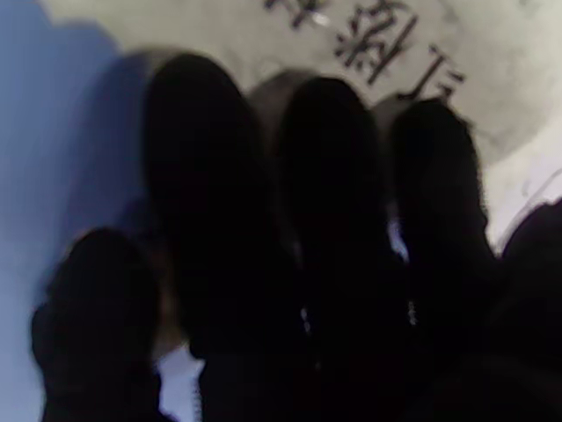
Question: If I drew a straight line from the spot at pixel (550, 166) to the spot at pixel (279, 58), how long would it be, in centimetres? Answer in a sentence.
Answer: The spot at pixel (550, 166) and the spot at pixel (279, 58) are 11.4 cm apart.

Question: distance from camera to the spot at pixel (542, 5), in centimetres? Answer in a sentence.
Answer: The z-distance from the camera to the spot at pixel (542, 5) is 12.0 cm.

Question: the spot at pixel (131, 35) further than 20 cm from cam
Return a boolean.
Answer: False

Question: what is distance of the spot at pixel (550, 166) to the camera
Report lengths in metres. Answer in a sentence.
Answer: The spot at pixel (550, 166) appears at a camera distance of 0.160 m.

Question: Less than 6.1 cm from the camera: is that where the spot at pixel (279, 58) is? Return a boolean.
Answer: False

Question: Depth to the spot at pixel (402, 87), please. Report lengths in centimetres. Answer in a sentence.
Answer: From the lens, the spot at pixel (402, 87) is about 11.4 cm away.

